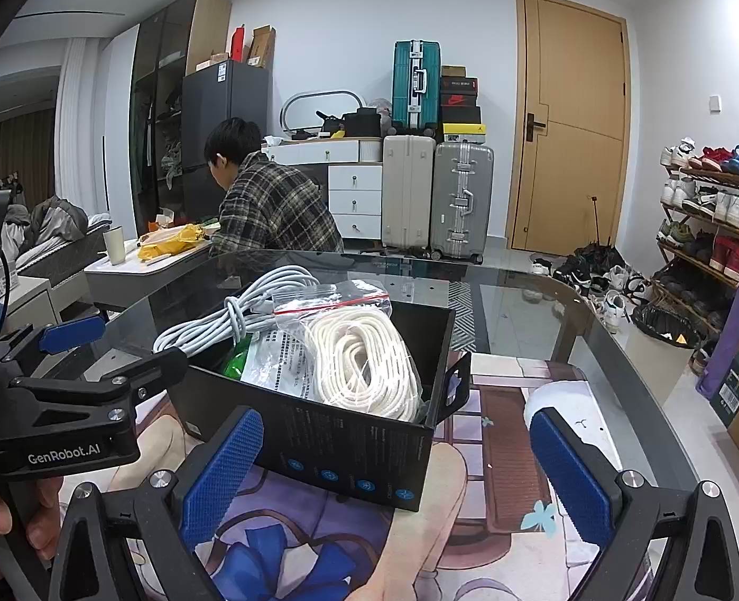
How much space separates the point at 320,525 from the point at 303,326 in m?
0.118

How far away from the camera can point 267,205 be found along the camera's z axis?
2.887ft

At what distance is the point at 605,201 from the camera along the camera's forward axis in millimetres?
1916

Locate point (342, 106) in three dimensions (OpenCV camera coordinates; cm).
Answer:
(-22.4, -141.2, 205.1)

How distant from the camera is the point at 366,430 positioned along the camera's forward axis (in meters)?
0.135

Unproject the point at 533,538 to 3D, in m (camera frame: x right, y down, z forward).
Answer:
(0.090, 0.134, 0.128)

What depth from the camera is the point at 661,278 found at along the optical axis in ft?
3.885

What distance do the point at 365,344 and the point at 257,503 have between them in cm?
11.9

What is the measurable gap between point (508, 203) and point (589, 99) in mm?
1105

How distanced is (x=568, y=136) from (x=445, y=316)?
243.3cm

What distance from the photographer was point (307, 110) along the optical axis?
210.9 cm

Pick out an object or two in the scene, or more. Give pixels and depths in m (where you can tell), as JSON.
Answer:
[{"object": "printed paper sheet", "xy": [275, 366], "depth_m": 0.201}, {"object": "clear zip bag", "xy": [339, 298]}, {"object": "coiled white cable", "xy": [222, 319]}, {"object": "black open box", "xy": [339, 446], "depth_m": 0.144}]

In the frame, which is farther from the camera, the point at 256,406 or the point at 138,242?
the point at 138,242

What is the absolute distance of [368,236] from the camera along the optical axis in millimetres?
2056

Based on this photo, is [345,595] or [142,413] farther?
[142,413]

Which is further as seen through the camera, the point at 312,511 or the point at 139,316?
the point at 139,316

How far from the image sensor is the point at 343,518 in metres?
0.153

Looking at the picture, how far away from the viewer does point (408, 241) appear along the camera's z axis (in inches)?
78.62
